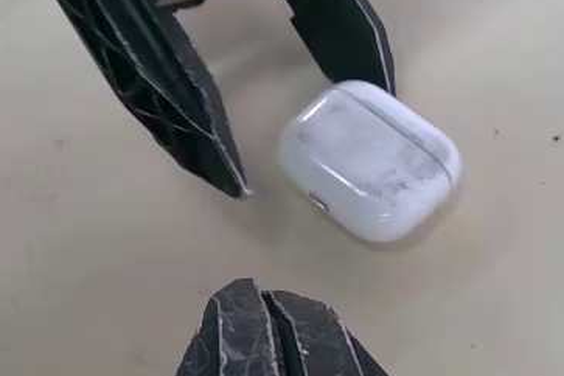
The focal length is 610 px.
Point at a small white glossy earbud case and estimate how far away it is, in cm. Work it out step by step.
Position in the image: (372, 162)
Opposite edges: (311, 105), (429, 213)
Span in the image = sqrt((429 - 311)^2 + (213 - 105)^2) = 160 px
True span: about 5.1 cm
Depth = focal length * true span / span in the image = 610 * 5.1 / 160 = 19.4 cm
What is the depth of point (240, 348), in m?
0.074
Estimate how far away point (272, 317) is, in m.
0.082
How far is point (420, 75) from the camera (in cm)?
21.5
